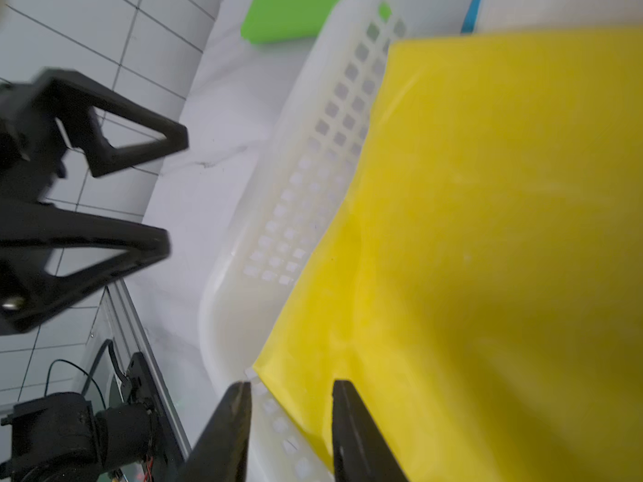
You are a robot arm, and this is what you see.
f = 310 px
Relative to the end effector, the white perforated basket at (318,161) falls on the right.
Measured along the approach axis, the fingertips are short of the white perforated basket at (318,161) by 124 mm.
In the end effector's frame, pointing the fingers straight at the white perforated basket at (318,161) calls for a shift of 15 mm to the right and 35 mm up.
